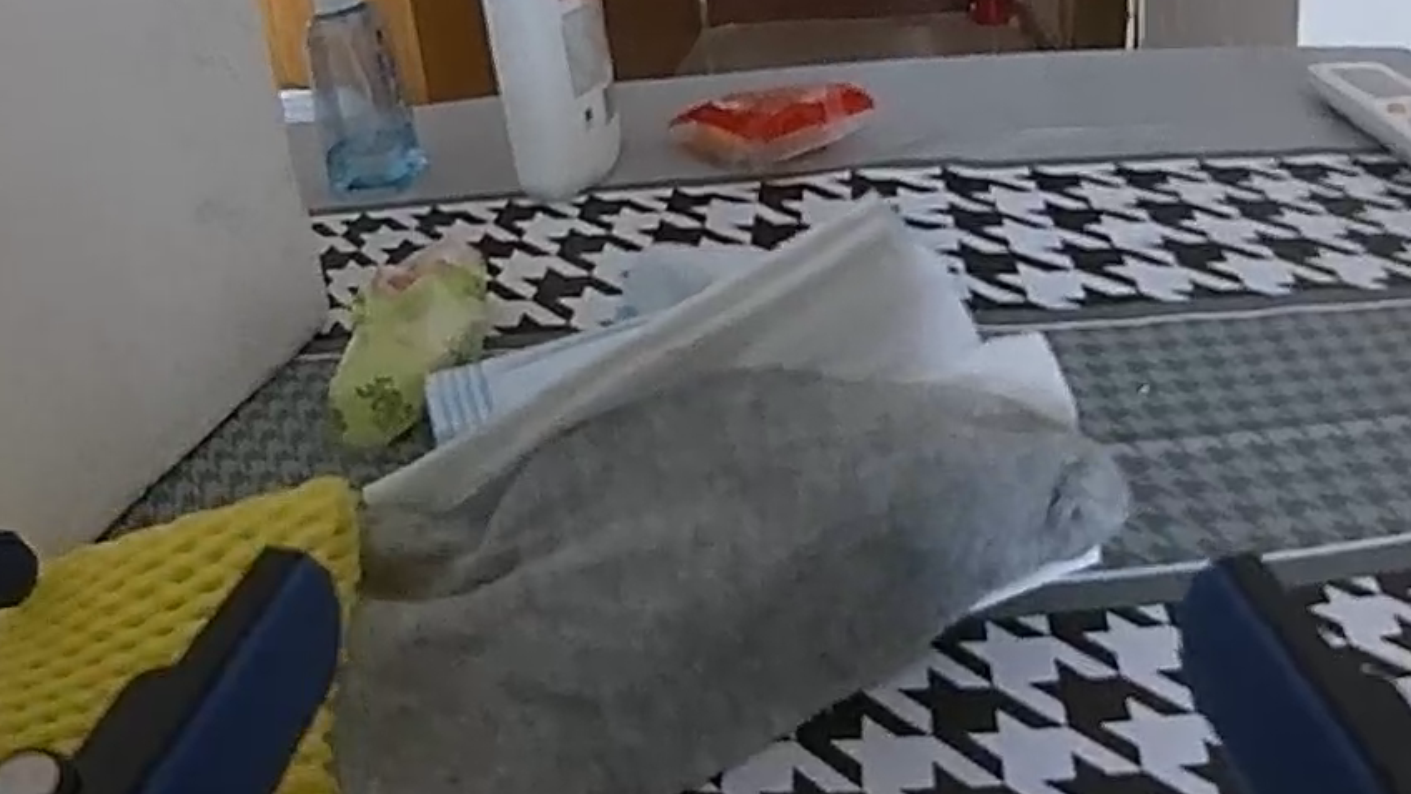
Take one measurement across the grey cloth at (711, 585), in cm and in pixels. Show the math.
Physical span: about 6.6 cm
Endpoints: (637, 405), (775, 737)
Span in the image = sqrt((775 - 637)^2 + (737 - 405)^2) = 360 px
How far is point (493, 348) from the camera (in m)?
0.31
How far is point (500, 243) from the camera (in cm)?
38.8
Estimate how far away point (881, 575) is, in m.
0.17
